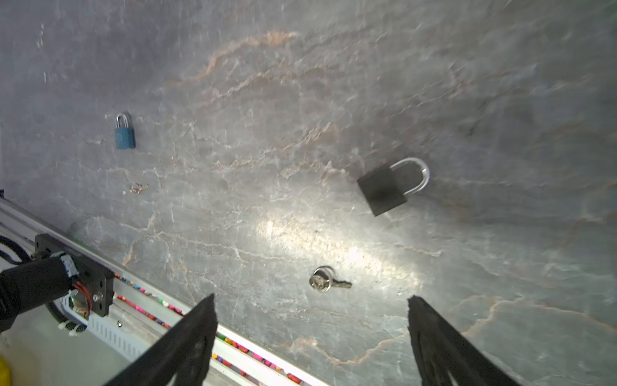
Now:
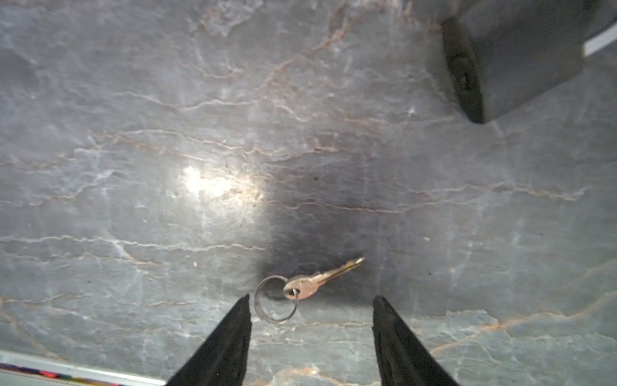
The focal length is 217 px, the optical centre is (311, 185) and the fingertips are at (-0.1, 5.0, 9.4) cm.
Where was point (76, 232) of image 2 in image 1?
[223, 243]
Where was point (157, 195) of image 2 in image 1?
[255, 231]
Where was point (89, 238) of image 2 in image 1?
[227, 246]
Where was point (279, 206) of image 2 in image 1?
[301, 242]
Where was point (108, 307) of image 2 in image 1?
[225, 282]
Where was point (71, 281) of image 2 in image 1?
[215, 266]
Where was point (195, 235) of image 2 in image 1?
[267, 251]
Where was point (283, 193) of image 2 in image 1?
[303, 236]
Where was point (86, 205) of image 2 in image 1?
[230, 232]
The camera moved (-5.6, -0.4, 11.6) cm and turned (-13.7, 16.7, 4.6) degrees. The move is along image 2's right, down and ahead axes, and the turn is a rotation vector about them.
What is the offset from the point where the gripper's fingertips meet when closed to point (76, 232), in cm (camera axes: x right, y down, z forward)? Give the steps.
Same point in image 1: (223, 243)
Lens distortion: small
Without the rotation = (223, 243) rotated by (13.7, -16.7, -4.6) degrees = (147, 205)
Parallax in x = 147 - 76 = 71 px
Pixels from centre = 147 - 311 = -164 px
Depth = (focal length · move right - pixels from centre · move ahead) / parallax = (217 · (-5.6) - (-164) · 11.6) / 71 = (-1215.2 - (-1902.4)) / 71 = 687.2 / 71 = 9.7 cm
Right of the camera ≈ -10.6 cm
Down from the camera ≈ 1.9 cm
From the fingertips = (right, down, depth) - fingertips = (-10.6, 1.9, 9.7) - (-0.1, 5.0, 9.4) = (-10.5, -3.1, 0.3) cm
Would the fingertips close on that exact spot? no
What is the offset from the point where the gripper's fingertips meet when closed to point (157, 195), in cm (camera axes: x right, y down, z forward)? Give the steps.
Same point in image 1: (255, 231)
Lens distortion: small
Without the rotation = (255, 231) rotated by (13.7, -16.7, -4.6) degrees = (185, 188)
Parallax in x = 185 - 157 = 28 px
Pixels from centre = 185 - 311 = -126 px
Depth = (focal length · move right - pixels from centre · move ahead) / parallax = (217 · (-5.6) - (-126) · 11.6) / 28 = (-1215.2 - (-1461.6)) / 28 = 246.4 / 28 = 8.8 cm
Right of the camera = (x - centre x) · depth / focal length = (157 - 311) · 8.8 / 217 = -6.2 cm
Down from the camera = (y - centre y) · depth / focal length = (195 - 185) · 8.8 / 217 = 0.4 cm
From the fingertips = (right, down, depth) - fingertips = (-6.2, 0.4, 8.8) - (-0.1, 5.0, 9.4) = (-6.1, -4.6, -0.6) cm
Would the fingertips close on that exact spot? no
